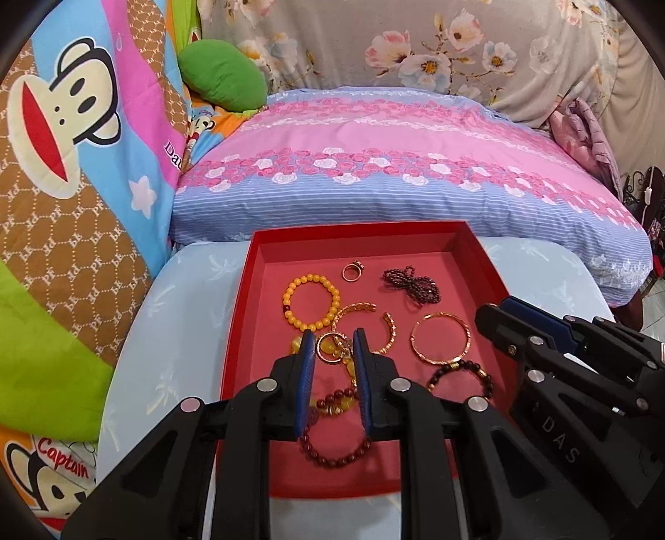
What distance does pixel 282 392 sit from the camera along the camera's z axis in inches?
3.05

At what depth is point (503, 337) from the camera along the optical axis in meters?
0.101

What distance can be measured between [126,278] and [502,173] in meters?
0.630

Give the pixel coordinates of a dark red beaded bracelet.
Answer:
[337,450]

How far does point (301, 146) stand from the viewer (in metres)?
0.438

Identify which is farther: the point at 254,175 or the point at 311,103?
the point at 311,103

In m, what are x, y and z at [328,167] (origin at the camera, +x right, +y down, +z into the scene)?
(-0.007, -0.161, 0.379)

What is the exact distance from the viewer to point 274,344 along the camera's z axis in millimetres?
224

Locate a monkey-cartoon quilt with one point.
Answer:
[83, 145]

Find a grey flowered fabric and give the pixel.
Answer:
[415,42]

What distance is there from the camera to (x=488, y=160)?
42.9 centimetres

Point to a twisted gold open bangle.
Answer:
[365, 320]

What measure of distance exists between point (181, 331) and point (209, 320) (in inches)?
1.37

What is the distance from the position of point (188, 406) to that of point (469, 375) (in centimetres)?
21.7

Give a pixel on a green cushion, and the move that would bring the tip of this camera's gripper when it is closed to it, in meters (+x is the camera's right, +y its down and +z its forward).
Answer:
(222,74), offset (-0.312, -0.591, 0.389)

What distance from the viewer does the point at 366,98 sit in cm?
73.3

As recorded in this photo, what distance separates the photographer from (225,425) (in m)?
0.063

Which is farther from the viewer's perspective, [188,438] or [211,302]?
[211,302]

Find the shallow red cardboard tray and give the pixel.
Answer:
[357,232]

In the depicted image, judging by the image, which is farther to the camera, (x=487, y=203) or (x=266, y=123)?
(x=266, y=123)

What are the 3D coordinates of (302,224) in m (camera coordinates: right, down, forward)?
(-0.042, -0.064, 0.350)

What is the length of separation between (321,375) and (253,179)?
29.9 centimetres

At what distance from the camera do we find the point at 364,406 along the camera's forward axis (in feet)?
0.243
